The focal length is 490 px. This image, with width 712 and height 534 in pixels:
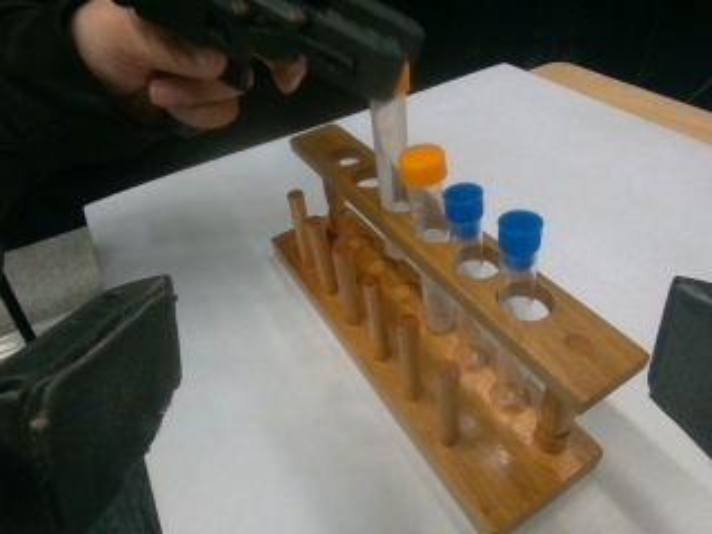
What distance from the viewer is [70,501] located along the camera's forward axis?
0.196ft

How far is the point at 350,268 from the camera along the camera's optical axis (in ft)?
0.85

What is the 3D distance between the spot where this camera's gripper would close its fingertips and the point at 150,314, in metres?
0.06

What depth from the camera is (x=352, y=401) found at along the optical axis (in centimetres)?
26.8

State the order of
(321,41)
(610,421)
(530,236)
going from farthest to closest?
1. (610,421)
2. (321,41)
3. (530,236)

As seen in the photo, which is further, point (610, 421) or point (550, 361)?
point (610, 421)

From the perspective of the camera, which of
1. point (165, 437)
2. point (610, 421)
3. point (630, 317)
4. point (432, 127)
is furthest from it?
point (432, 127)

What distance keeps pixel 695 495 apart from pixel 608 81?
0.51 m

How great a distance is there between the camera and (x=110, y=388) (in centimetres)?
6.7

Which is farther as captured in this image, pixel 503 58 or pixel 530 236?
pixel 503 58

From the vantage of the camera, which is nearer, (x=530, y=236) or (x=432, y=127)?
(x=530, y=236)

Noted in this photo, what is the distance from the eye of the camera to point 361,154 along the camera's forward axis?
30.0cm

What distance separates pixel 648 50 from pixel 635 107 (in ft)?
3.48

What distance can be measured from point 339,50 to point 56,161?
20.1cm

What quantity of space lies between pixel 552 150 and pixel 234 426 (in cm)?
35.8

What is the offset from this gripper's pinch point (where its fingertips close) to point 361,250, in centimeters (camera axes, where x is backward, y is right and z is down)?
(-22.9, -0.7, -1.8)

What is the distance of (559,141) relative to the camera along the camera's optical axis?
0.45 m

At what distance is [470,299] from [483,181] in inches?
9.39

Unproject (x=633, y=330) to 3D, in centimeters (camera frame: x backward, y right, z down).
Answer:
(-28.3, 16.4, 3.8)

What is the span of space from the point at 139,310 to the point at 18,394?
0.86 inches

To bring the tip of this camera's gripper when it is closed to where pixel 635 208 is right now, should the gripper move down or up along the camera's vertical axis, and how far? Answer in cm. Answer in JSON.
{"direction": "up", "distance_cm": 5.2}

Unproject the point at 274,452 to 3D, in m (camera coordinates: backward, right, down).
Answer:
(-0.251, -0.042, 0.096)

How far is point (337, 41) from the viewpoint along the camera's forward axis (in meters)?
0.19

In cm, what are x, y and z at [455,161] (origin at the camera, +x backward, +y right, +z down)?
(-44.1, 9.1, -9.7)

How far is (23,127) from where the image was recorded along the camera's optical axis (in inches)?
10.44

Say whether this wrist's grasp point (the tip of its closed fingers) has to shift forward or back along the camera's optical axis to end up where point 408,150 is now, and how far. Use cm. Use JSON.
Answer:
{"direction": "forward", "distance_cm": 10.4}

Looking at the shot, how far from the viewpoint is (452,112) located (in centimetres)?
51.3
